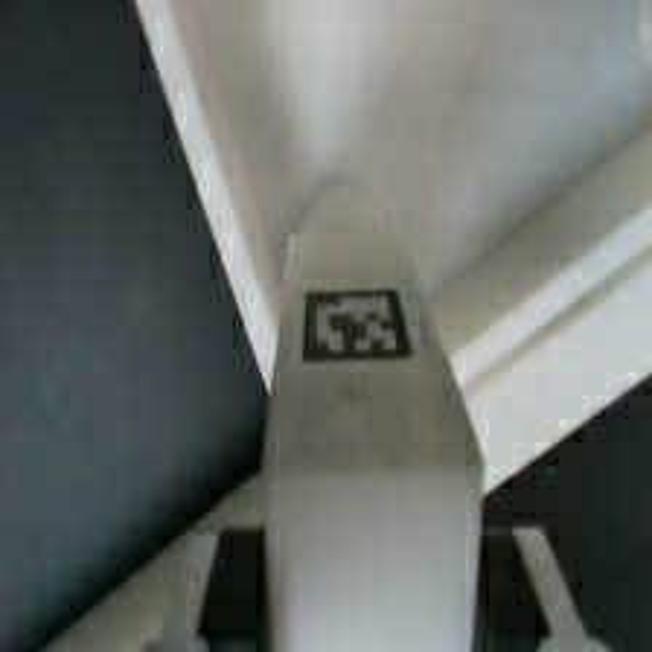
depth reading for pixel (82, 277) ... 0.148m
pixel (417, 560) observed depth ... 0.066m
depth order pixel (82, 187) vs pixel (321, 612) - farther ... pixel (82, 187)
